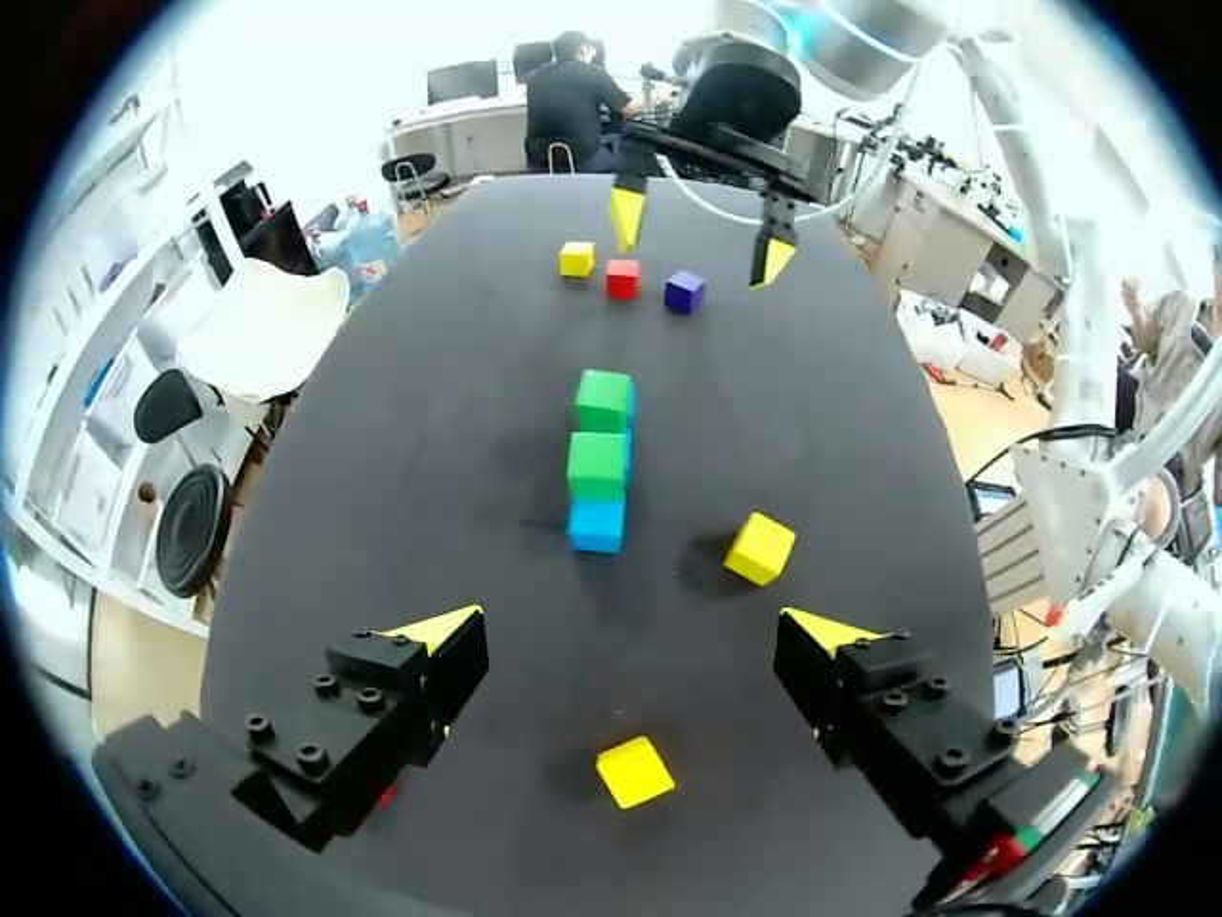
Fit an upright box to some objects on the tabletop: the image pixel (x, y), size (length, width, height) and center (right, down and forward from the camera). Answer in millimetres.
yellow cube: [760, 551]; [34, 33, 30]; [92, 59, 238] mm
blue cube: [592, 526]; [31, 25, 30]; [-9, 45, 247] mm

